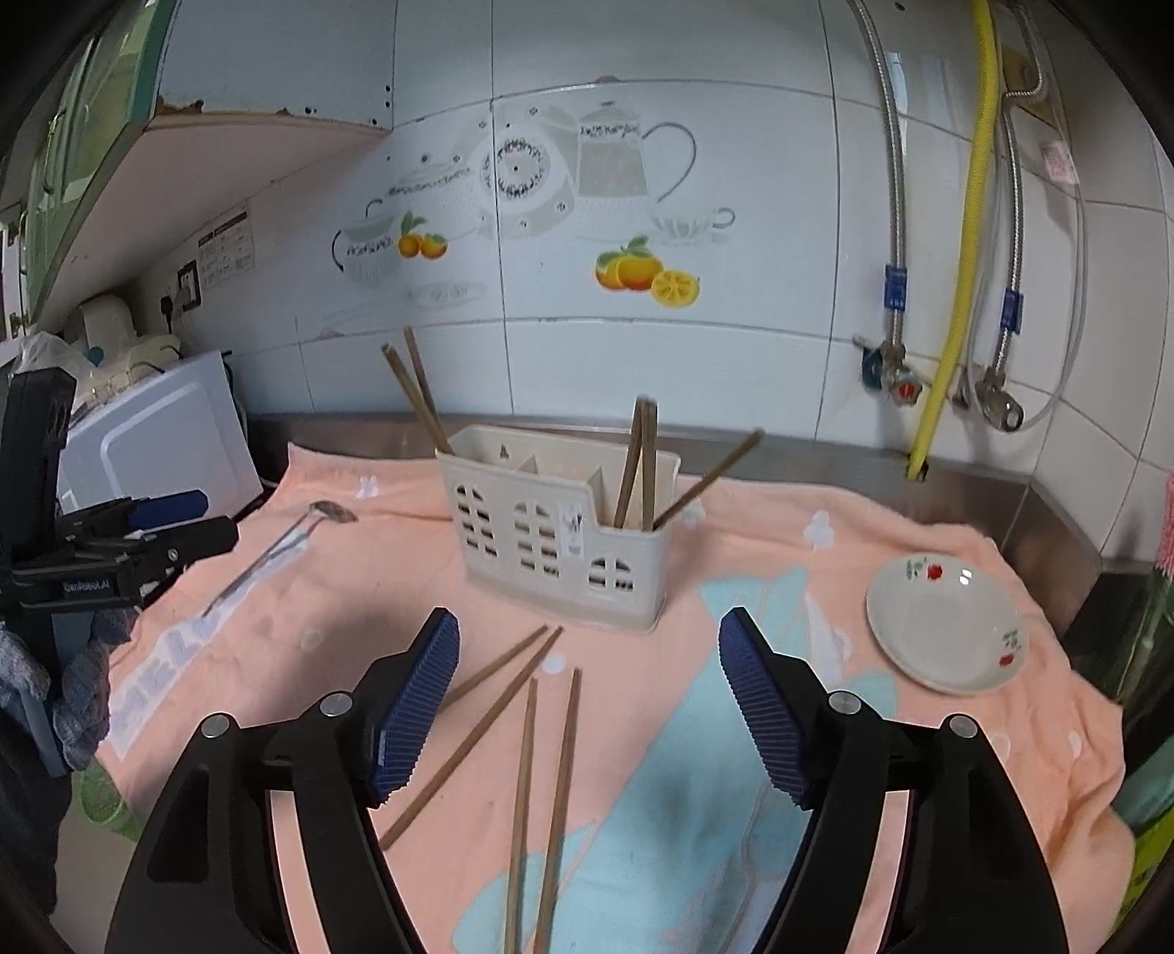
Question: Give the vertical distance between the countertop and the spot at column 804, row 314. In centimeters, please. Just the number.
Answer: 24.4

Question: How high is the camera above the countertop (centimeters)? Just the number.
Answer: 29.7

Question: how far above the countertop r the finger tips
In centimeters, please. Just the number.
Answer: 19.7

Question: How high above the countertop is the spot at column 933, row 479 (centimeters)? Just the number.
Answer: 10.3

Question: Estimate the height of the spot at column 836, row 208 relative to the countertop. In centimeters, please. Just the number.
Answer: 35.3

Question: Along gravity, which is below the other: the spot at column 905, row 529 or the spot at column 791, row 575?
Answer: spot at column 791, row 575

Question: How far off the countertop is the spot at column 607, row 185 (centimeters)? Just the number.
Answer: 35.7

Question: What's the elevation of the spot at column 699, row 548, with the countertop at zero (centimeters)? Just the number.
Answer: 0.0

